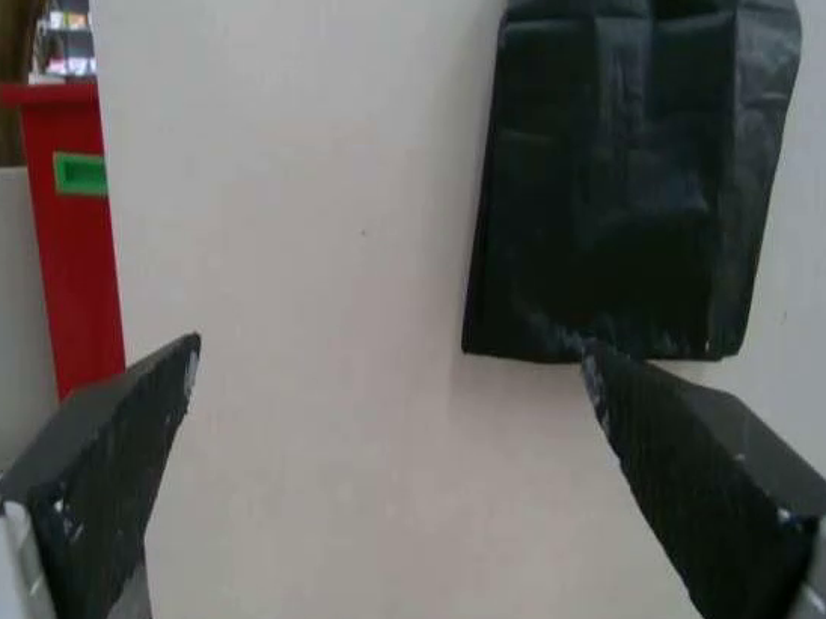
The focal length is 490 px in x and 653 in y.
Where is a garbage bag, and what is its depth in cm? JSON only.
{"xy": [642, 100], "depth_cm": 44.3}
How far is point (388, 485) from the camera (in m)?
0.624
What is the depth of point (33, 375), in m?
0.815
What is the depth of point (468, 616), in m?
0.690
